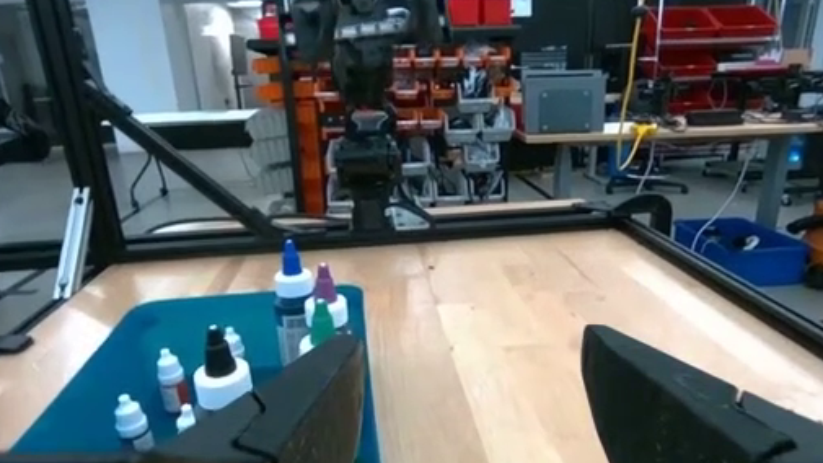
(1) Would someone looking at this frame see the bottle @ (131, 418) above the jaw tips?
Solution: no
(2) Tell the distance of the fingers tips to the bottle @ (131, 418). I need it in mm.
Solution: approx. 306 mm
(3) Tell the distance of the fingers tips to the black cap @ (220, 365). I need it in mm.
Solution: approx. 193 mm
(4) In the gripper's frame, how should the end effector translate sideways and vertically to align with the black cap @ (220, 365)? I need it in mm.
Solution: left 111 mm, down 88 mm
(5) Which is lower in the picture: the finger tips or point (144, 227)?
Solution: the finger tips
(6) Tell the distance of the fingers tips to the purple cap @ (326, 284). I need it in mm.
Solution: approx. 240 mm
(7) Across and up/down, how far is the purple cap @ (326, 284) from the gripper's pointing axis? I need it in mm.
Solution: left 73 mm, down 81 mm
